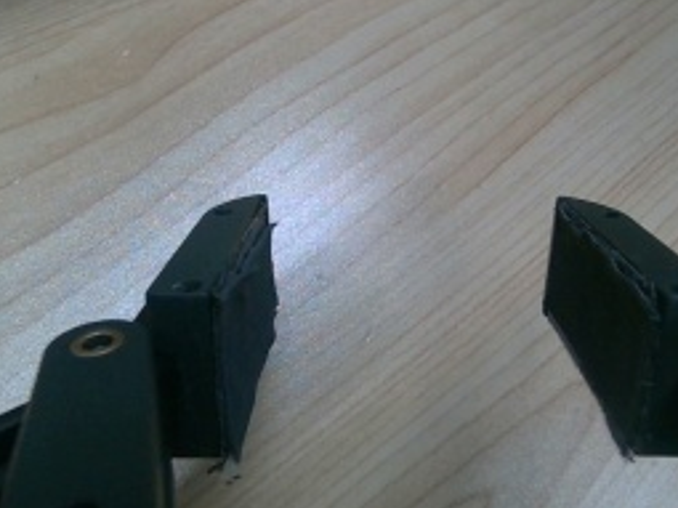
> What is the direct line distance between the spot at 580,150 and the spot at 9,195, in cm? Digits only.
14.2
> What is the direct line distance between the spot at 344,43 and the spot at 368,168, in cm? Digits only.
3.8
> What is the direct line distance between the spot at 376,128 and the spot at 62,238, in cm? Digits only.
7.6
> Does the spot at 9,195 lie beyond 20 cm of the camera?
No.
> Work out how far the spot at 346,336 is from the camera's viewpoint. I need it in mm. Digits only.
127
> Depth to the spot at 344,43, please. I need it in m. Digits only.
0.154
